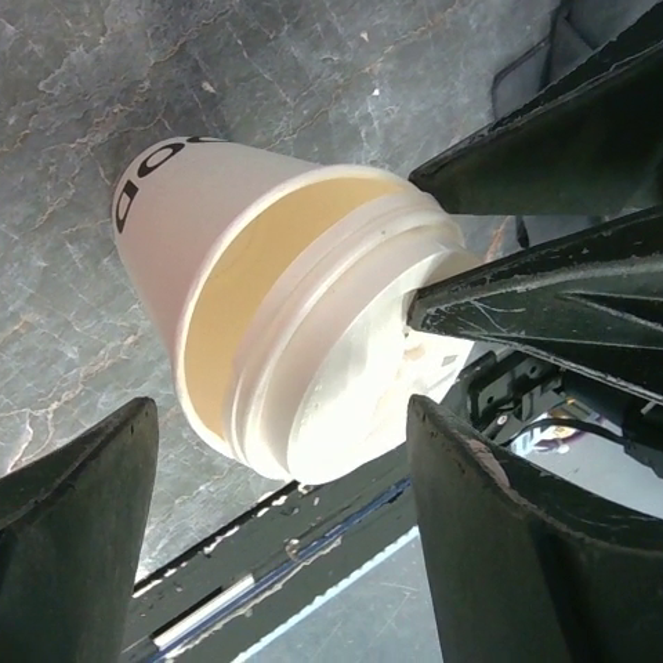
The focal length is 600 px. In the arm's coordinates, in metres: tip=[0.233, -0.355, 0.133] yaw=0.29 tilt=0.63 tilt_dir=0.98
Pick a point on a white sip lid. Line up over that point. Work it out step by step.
White sip lid: pixel (332, 362)
Spot straight below the gripper: (279, 407)
Offset right in the picture ≈ 0.009 m
Offset up in the picture ≈ 0.015 m
Picture right, in the arm's axes = (cos(yaw), sin(yaw)) = (cos(0.29), sin(0.29)) = (0.958, 0.286)
Picture up, in the arm's axes = (-sin(yaw), cos(yaw)) = (-0.286, 0.958)
Move = offset right × picture right + offset up × picture up = 0.009 × (0.958, 0.286) + 0.015 × (-0.286, 0.958) = (0.004, 0.017) m
Target = tip + move = (0.233, -0.355) + (0.004, 0.017) = (0.237, -0.338) m
Distance to move = √(0.004² + 0.017²) = 0.017 m
Lined up already (within 0.02 m)? 0.017 < 0.02, so yes
